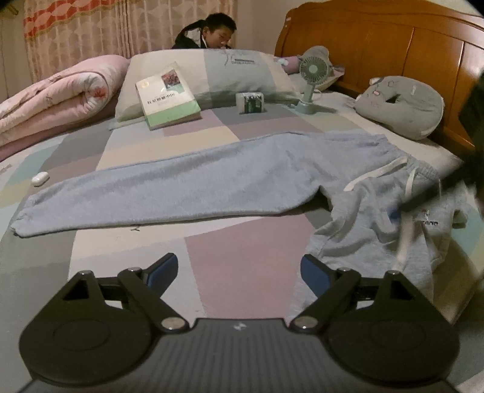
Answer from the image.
(1) dist the person located at column 212, row 33 to the book located at column 166, row 97?
Solution: approx 78.0 centimetres
